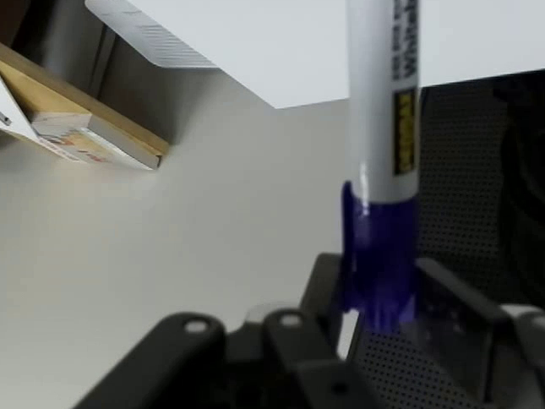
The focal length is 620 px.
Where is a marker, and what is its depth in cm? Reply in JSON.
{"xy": [381, 83], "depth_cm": 13.3}
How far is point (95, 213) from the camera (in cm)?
153.1
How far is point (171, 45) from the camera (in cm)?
130.8
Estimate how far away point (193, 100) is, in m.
1.440
